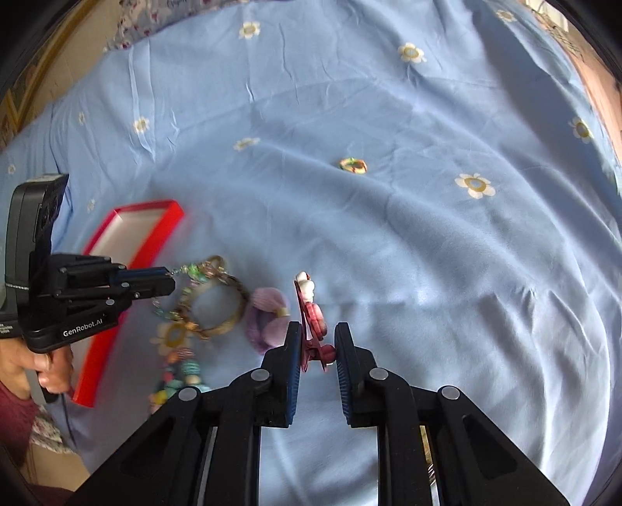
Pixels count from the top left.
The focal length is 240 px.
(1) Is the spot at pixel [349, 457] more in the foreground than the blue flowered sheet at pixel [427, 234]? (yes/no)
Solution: yes
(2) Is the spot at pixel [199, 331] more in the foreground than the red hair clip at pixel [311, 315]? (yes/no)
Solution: no
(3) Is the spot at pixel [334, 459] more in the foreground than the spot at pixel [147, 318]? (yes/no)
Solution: yes
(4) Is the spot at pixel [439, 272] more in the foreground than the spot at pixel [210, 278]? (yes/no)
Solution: yes
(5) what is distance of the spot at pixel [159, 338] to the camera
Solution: Its depth is about 17.7 cm.
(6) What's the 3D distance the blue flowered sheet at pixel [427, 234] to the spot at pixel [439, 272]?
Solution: Approximately 3.2 cm.
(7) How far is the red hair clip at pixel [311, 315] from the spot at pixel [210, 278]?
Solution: It comes to 12.4 cm.
